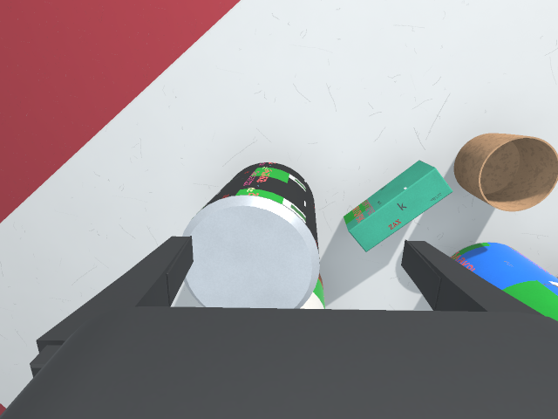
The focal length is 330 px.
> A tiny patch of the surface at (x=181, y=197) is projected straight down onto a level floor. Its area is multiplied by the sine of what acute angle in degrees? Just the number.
90
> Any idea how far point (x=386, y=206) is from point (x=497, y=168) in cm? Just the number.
9.5
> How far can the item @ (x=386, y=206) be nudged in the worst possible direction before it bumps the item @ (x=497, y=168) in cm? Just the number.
1.4
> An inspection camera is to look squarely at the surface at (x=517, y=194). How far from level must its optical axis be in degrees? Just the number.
1
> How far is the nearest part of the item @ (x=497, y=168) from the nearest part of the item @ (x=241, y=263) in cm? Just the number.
10.7
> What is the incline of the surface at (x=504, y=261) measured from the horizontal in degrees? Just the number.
90
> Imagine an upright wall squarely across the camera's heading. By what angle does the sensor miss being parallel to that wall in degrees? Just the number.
72
